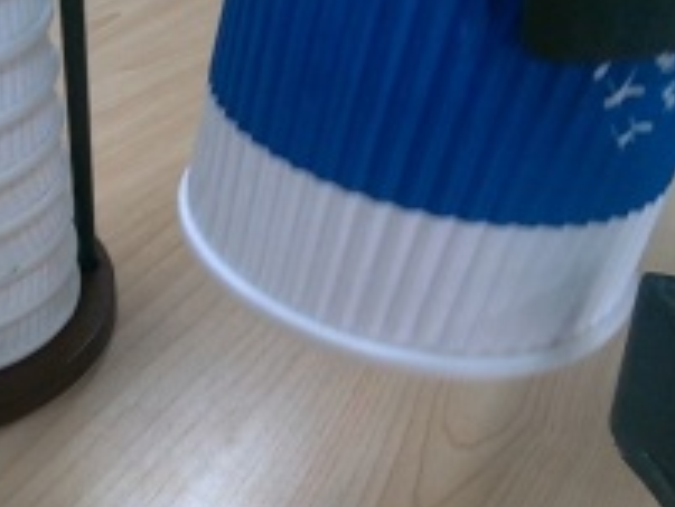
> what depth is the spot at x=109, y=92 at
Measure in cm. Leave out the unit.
35.6
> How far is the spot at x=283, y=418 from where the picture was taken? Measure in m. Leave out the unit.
0.217
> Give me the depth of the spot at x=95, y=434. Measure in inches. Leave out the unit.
7.9
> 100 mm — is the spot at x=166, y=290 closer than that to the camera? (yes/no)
no
